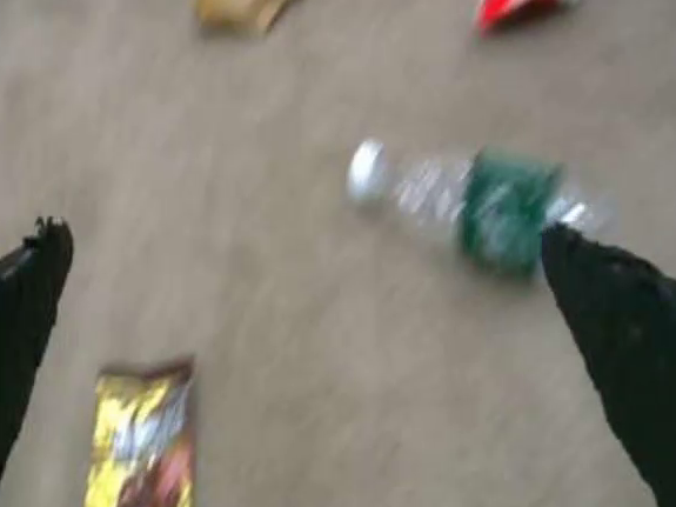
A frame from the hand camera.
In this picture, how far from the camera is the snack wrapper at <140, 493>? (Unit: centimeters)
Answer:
36.7
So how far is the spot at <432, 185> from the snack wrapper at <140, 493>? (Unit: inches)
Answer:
11.0
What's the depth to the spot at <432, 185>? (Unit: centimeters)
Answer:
47.2
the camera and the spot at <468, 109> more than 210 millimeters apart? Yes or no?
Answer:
Yes
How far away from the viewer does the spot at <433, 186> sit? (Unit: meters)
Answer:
0.471
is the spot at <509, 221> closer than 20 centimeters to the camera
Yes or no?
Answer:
No
